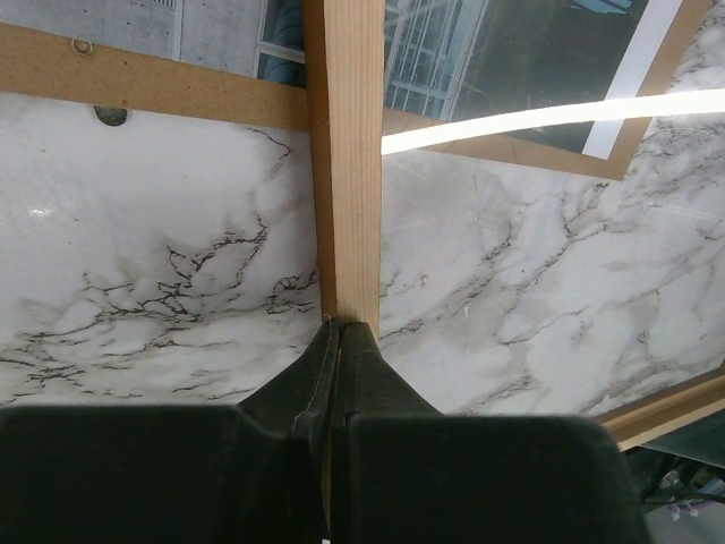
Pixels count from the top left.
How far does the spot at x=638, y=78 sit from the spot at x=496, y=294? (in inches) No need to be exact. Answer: 4
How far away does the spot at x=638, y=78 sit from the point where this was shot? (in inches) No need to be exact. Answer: 6
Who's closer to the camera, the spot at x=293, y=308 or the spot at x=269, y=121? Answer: spot at x=269, y=121
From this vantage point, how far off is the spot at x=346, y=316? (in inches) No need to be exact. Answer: 6
